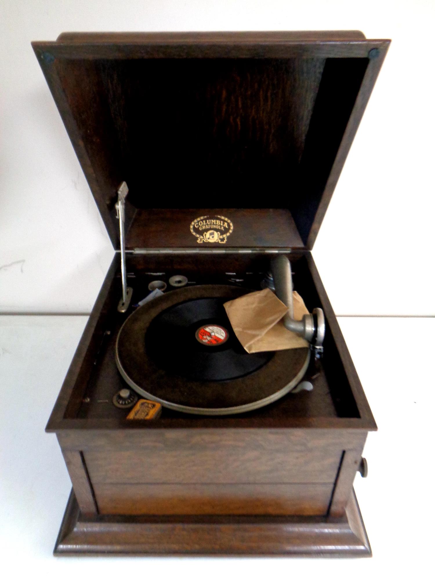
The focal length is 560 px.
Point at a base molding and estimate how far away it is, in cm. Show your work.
Location: (214, 534)
Opposite edges: (58, 534), (367, 539)
Size in the image = √((367 − 58)² + (539 − 534)²) = 309 px
Real size ≈ 41.5 cm
Depth = focal length × real size / size in the image = 560 × 41.5 / 309 = 75.2 cm
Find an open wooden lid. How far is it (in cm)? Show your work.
Location: (212, 129)
Opposite edges: (64, 124), (354, 132)
Size in the image = √((354 − 64)² + (132 − 124)²) = 290 px
Real size ≈ 44.2 cm
Depth = focal length × real size / size in the image = 560 × 44.2 / 290 = 85.4 cm
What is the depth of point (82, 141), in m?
0.768
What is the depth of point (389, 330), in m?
1.189
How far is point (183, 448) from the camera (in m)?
0.677
